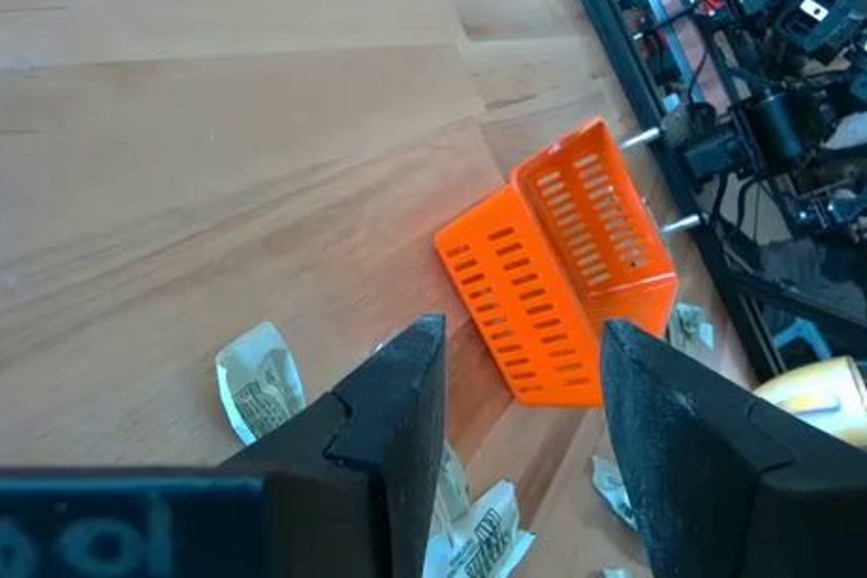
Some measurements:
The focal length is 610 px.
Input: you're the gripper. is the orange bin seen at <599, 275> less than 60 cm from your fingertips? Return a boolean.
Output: True
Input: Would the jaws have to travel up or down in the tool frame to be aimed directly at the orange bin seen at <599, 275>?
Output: Down
